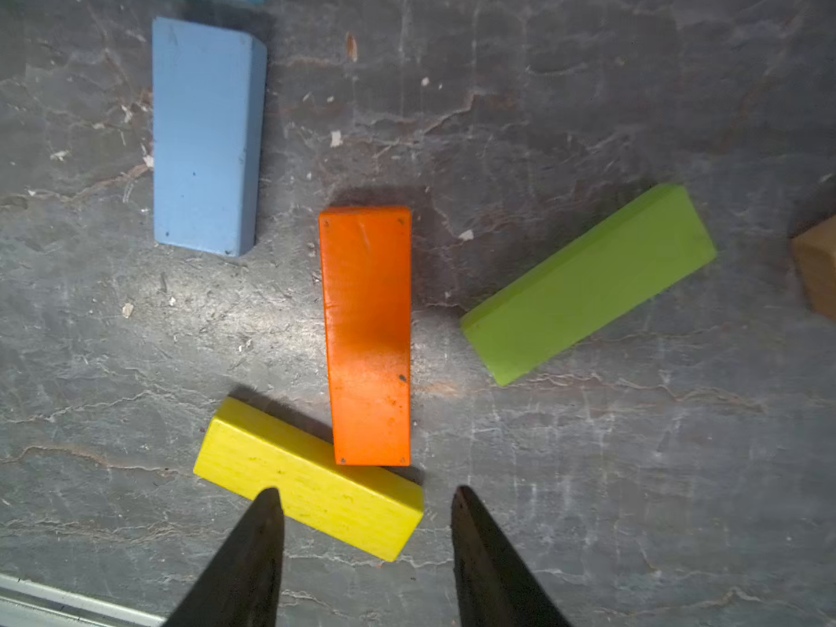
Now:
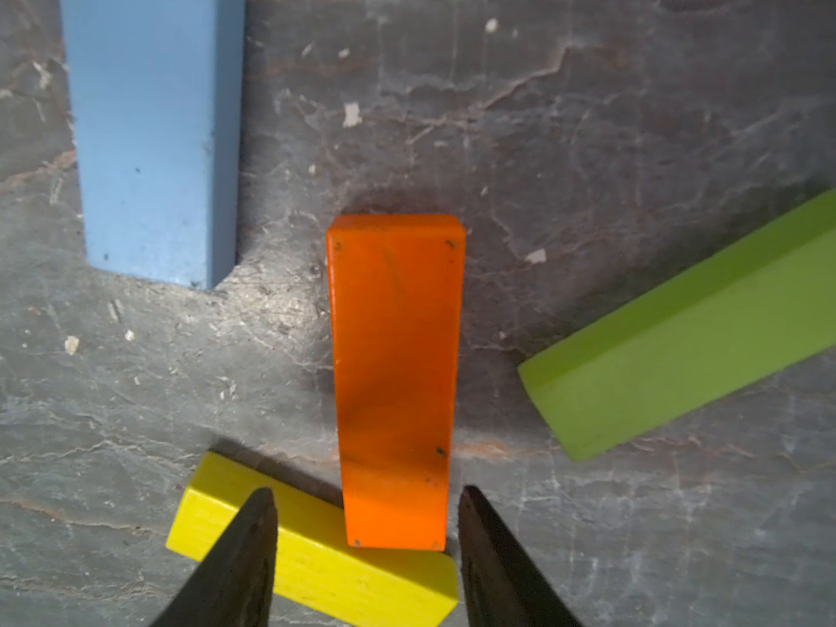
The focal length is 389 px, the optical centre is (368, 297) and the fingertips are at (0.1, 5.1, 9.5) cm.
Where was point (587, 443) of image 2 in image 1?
[507, 370]
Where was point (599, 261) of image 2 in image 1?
[510, 238]
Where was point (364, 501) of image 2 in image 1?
[347, 424]
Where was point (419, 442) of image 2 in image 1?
[386, 371]
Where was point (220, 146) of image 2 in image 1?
[249, 158]
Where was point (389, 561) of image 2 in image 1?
[367, 477]
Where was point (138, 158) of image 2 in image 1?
[195, 165]
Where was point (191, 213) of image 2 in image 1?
[228, 203]
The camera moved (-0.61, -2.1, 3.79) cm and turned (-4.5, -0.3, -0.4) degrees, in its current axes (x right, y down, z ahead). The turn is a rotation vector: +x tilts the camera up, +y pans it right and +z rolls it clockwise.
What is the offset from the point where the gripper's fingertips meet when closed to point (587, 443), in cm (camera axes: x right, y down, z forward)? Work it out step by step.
In image 1: (507, 370)
Lens distortion: small
Corrected for the turn = (507, 370) rotated by (4.5, 0.3, 0.4) degrees = (507, 340)
Parallax in y = 340 - 443 = -103 px
Pixels from centre = 340 - 297 = 43 px
Depth = (focal length * move down - pixels from centre * move ahead) / parallax = (389 * (-2.1) - 43 * 3.79) / (-103) = (-816.9 - 162.97) / (-103) = -979.87 / (-103) = 9.5 cm
Right of the camera ~ 5.4 cm
Down from the camera ~ 3.3 cm
Offset = (right, down, depth) - fingertips = (5.4, 3.3, 9.5) - (0.1, 5.1, 9.5) = (5.3, -1.8, 0.0) cm
Would the fingertips close on that exact spot? no
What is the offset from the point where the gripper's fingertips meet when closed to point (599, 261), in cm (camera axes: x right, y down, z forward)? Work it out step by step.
In image 1: (510, 238)
Lens distortion: small
Corrected for the turn = (510, 238) rotated by (4.5, 0.3, 0.4) degrees = (515, 207)
Parallax in x = 515 - 599 = -84 px
Pixels from centre = 515 - 368 = 147 px
Depth = (focal length * move right - pixels from centre * move ahead) / parallax = (389 * (-0.61) - 147 * 3.79) / (-84) = (-237.29 - 557.13) / (-84) = -794.42 / (-84) = 9.5 cm
Right of the camera = (x - centre x) * depth / focal length = (599 - 368) * 9.5 / 389 = 5.6 cm
Down from the camera = (y - centre y) * depth / focal length = (261 - 297) * 9.5 / 389 = -0.9 cm
Offset = (right, down, depth) - fingertips = (5.6, -0.9, 9.5) - (0.1, 5.1, 9.5) = (5.5, -6.0, 0.0) cm
Would the fingertips close on that exact spot? no
